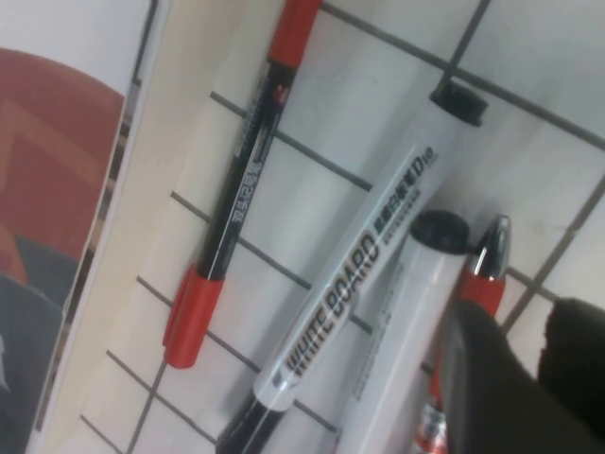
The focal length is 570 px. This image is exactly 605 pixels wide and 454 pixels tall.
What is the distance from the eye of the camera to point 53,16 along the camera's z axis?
171 mm

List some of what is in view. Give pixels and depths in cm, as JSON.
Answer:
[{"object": "red pen", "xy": [481, 280], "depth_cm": 15.4}]

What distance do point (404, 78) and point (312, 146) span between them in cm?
3.5

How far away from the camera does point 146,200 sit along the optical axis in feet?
0.660

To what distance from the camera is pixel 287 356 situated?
0.182 m

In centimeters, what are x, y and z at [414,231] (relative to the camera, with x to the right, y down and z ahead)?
(3.3, -0.1, 15.6)

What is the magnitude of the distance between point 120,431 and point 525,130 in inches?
7.97

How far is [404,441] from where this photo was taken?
18.4cm

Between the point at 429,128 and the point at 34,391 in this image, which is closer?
the point at 429,128

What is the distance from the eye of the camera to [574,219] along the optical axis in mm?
147

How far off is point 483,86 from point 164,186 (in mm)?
113

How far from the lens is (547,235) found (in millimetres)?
151

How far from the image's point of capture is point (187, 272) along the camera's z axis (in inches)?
8.24

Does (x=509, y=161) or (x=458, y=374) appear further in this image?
(x=509, y=161)

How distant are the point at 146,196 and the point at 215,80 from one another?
0.046m

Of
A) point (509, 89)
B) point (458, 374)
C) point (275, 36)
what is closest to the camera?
point (458, 374)

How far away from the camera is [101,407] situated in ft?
0.827

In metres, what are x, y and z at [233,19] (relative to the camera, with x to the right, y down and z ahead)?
(-0.019, -0.067, 0.179)
